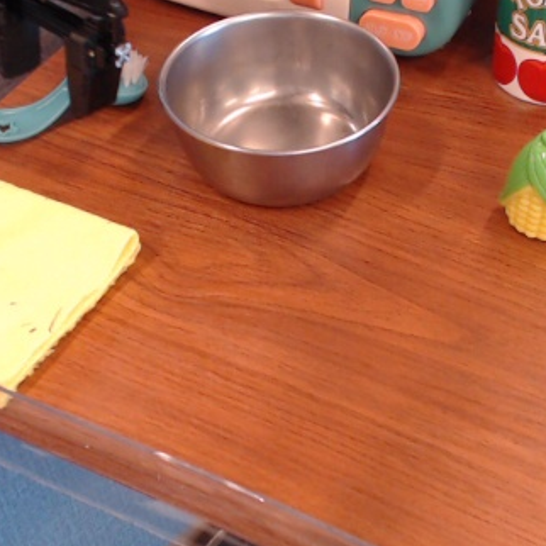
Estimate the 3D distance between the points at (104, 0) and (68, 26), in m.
0.027
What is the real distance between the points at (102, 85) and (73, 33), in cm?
3.2
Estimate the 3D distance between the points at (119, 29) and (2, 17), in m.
0.078
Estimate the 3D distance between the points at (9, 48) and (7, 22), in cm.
1.5
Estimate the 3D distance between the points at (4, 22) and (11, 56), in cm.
2.1
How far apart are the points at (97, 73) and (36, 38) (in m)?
0.059
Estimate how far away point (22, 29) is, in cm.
54.8
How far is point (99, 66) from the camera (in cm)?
51.0
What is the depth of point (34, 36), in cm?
55.7
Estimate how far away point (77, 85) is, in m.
0.516
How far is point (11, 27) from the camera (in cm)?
54.3
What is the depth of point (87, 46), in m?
0.497
